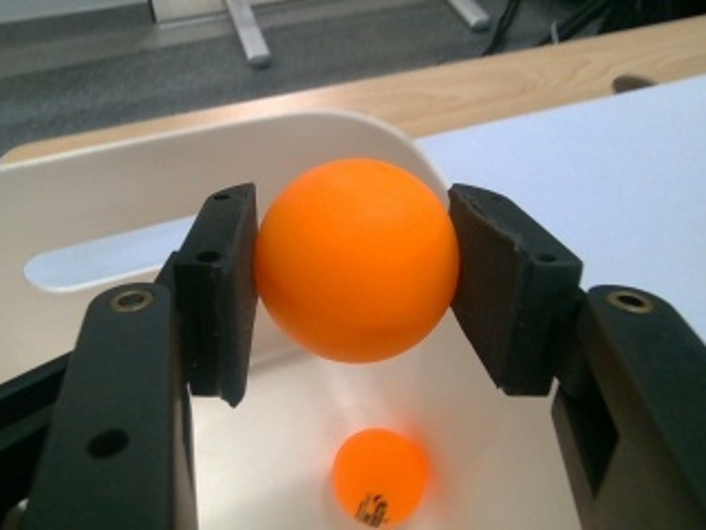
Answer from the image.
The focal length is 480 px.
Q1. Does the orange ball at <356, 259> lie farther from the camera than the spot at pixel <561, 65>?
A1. no

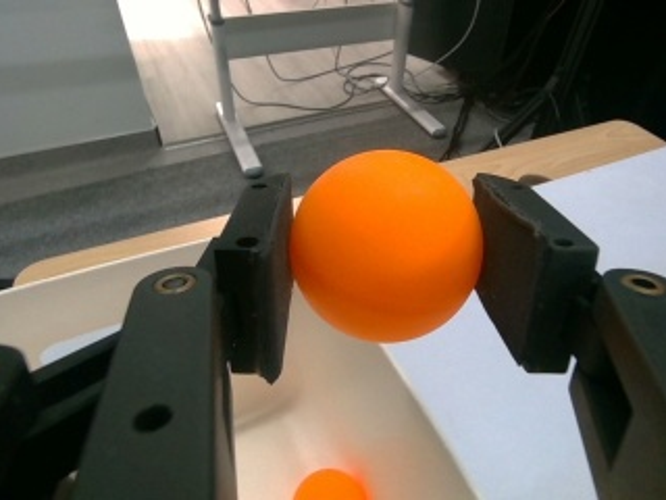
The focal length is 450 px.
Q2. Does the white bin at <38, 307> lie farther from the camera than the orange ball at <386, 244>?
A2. yes

